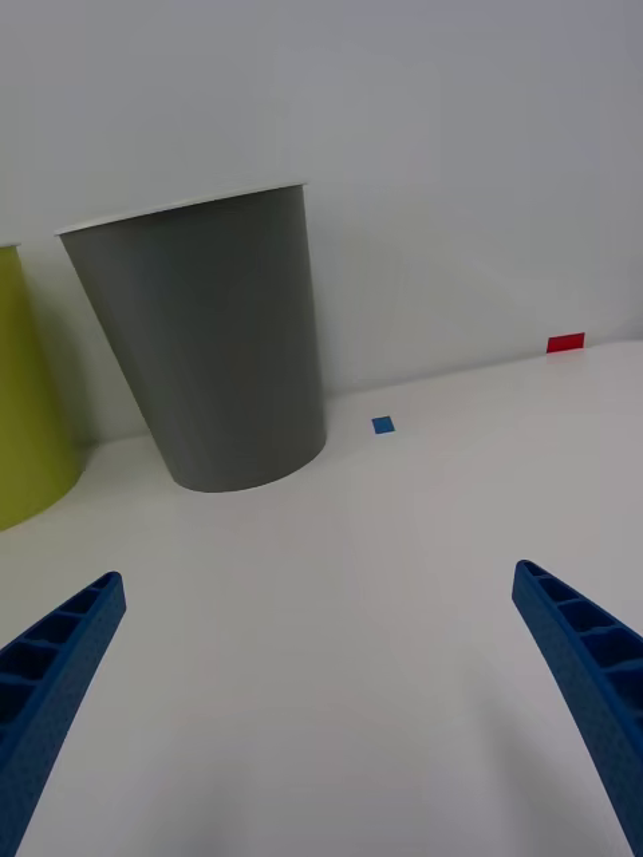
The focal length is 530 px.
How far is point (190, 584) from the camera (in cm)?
34.6
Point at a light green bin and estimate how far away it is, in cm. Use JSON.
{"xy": [27, 402], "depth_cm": 46.1}
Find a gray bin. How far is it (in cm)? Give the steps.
Location: (221, 348)
Endpoints: (179, 206), (230, 490)
Size in the image = √((230 - 179)² + (490 - 206)²) = 289 px
Physical size ≈ 22.7 cm
Depth = focal length × physical size / size in the image = 530 × 22.7 / 289 = 41.6 cm
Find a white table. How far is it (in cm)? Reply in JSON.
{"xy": [402, 563], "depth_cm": 32.9}
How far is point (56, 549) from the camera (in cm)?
41.5
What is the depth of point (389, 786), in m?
0.21
